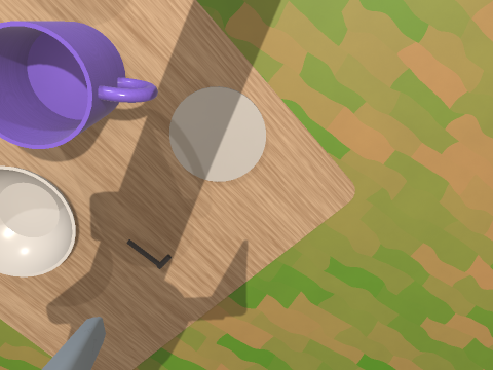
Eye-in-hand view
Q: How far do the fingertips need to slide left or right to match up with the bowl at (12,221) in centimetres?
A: 24.9 cm to the left.
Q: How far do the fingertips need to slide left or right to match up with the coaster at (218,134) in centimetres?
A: 4.5 cm to the left.
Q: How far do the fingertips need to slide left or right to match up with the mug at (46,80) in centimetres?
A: 19.3 cm to the left.
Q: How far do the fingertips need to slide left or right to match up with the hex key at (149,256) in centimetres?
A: 11.9 cm to the left.
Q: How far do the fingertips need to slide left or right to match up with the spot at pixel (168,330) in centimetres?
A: 10.7 cm to the left.
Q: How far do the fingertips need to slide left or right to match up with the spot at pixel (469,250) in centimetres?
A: 21.5 cm to the right.
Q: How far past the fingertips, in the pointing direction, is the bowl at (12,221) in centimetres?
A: The bowl at (12,221): 29.3 cm.
